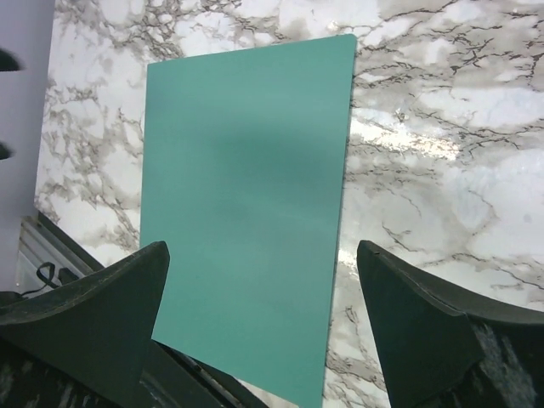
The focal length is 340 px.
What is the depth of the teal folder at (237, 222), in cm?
32.8
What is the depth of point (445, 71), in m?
0.21
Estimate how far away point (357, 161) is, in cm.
25.1
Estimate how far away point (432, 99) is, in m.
0.22
